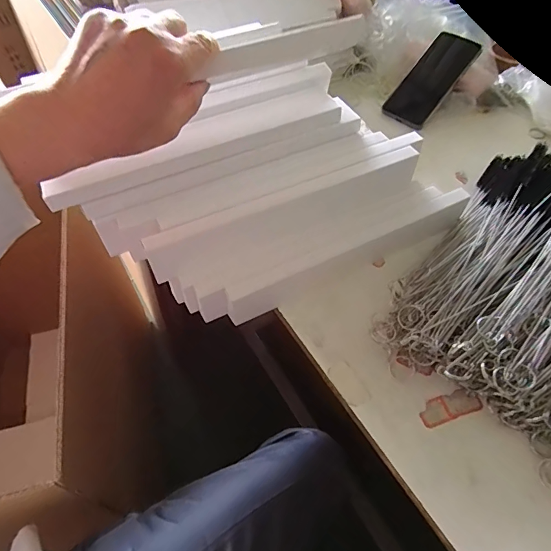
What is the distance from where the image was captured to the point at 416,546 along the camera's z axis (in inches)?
29.48

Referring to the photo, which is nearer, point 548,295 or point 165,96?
point 165,96

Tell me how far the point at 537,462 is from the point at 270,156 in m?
0.383

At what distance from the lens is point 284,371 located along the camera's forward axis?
1.065 metres

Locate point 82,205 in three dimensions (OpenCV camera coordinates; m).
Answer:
(-0.180, -0.065, 0.389)

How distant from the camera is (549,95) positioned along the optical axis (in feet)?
1.971

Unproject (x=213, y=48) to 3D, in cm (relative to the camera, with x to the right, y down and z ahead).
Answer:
(-4.7, -17.3, 31.8)

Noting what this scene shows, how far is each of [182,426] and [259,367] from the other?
232 millimetres

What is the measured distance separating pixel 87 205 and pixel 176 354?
668mm

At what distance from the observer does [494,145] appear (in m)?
0.627

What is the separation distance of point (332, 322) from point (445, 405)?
0.444 ft

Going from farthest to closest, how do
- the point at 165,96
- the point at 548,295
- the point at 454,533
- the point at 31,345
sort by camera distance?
the point at 31,345
the point at 548,295
the point at 454,533
the point at 165,96

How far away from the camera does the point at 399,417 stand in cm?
39.1

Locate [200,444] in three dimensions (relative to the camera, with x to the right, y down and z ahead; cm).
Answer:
(-17.9, 40.2, 99.2)

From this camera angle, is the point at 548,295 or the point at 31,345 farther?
the point at 31,345

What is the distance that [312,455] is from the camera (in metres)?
0.539

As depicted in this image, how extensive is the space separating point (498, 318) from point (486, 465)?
5.17 inches

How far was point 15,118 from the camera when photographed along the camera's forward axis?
0.269 m

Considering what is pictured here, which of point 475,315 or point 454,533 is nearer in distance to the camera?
point 454,533

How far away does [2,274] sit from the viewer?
2.981 feet

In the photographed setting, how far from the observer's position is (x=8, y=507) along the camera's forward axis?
42.9cm

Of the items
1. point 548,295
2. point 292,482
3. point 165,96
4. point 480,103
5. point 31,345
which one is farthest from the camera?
point 31,345

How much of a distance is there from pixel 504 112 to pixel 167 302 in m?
0.761
